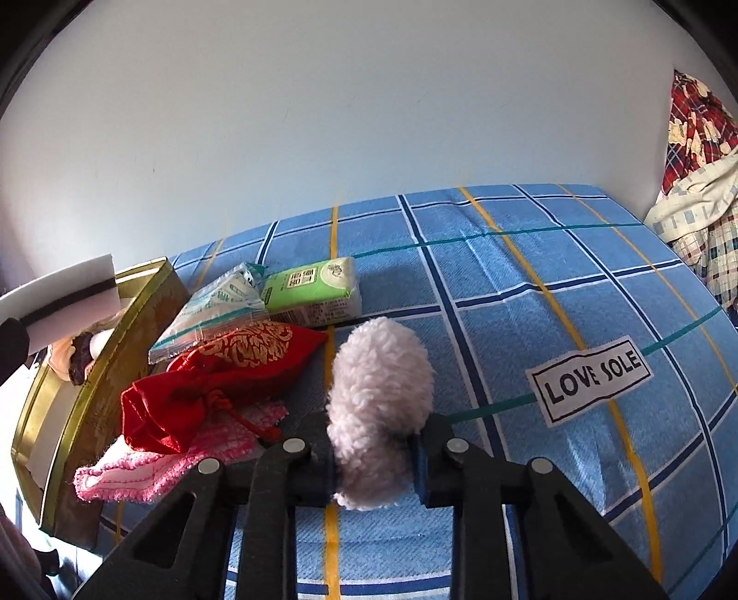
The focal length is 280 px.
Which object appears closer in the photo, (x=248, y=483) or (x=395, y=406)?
(x=248, y=483)

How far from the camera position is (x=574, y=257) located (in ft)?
0.653

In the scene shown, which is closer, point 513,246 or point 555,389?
point 555,389

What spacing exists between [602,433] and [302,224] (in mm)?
334

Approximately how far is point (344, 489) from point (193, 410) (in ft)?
0.215

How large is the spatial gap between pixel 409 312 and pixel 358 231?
128mm

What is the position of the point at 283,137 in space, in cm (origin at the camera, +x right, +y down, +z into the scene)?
(-10.1, -20.3, 26.6)

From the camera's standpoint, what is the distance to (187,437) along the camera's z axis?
0.086m

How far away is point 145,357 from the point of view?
183 millimetres

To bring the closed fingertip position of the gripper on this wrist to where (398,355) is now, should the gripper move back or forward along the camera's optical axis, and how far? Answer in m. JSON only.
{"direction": "back", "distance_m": 0.035}

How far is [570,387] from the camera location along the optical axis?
12.4 cm

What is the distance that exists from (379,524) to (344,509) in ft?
0.058

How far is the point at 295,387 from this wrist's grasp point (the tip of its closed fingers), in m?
0.054

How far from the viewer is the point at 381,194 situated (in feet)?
1.075

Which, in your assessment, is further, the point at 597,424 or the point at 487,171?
the point at 487,171

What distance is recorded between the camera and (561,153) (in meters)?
0.282

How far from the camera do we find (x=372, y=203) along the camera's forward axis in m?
0.322

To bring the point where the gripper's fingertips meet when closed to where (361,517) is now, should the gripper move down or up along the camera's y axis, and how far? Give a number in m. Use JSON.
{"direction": "down", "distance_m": 0.053}

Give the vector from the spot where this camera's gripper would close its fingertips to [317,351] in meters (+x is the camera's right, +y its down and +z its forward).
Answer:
(-0.035, -0.014, 0.045)

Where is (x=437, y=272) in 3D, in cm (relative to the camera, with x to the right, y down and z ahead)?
(5.1, -3.3, 21.3)

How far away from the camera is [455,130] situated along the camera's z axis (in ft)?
0.894

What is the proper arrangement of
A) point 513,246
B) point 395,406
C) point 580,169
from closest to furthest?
point 395,406 < point 513,246 < point 580,169

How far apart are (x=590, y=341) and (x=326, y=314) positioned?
0.569ft

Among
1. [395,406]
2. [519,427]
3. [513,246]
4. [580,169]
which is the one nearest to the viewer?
[395,406]

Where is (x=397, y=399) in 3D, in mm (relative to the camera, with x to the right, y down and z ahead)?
(8, 26, 87)

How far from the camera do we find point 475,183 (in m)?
0.323

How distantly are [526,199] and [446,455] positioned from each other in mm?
322
